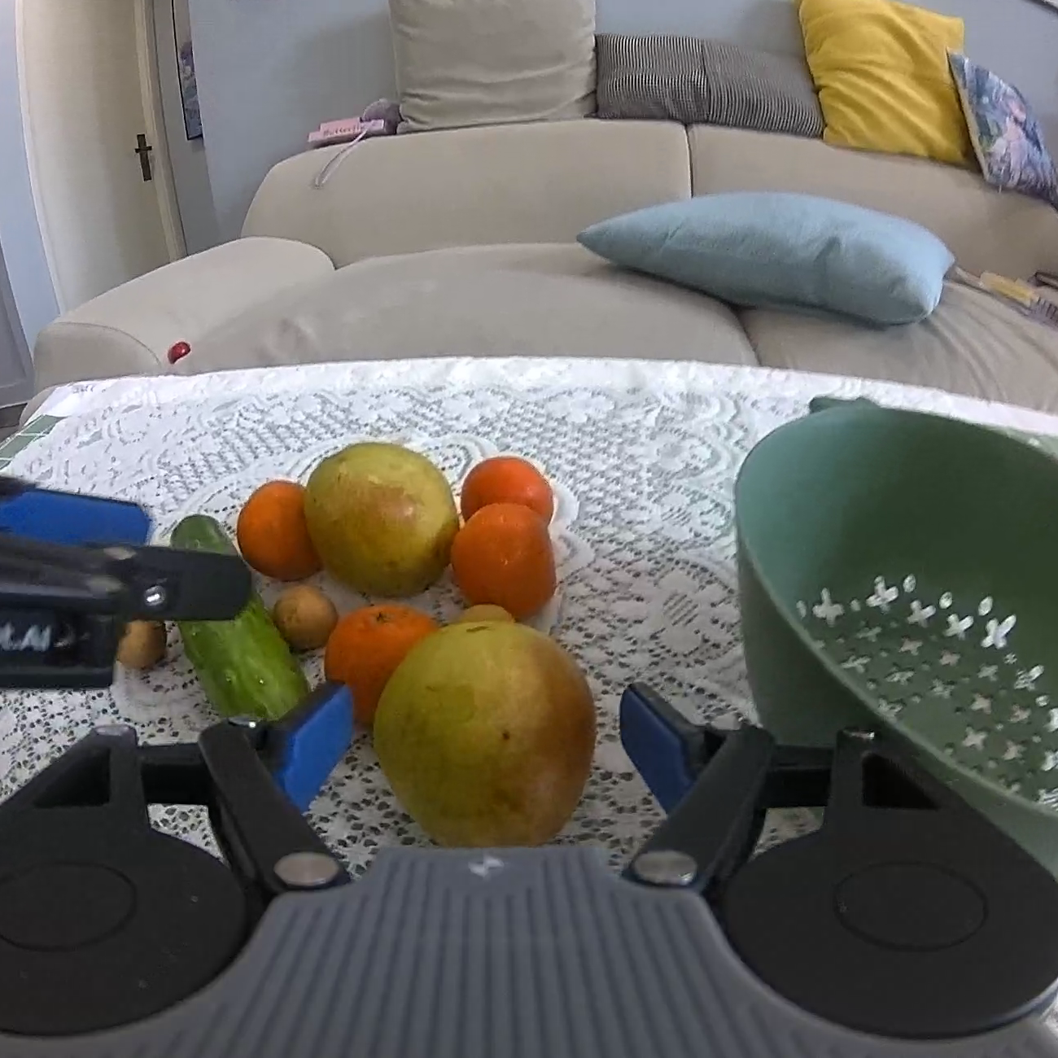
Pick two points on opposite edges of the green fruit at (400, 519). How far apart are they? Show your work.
Real span ≈ 6.4 cm
Opposite edges: (306, 519), (458, 519)
Apparent span = 458 − 306 = 152 px
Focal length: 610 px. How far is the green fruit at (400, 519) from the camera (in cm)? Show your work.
Depth = focal length × real span / apparent span = 610 × 6.4 / 152 = 25.7 cm
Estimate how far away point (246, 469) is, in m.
0.39
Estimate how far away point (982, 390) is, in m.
0.46
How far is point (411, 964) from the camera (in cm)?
4.2
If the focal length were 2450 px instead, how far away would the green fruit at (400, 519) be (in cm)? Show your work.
Depth = focal length × real span / apparent span = 2450 × 6.4 / 152 = 103.2 cm
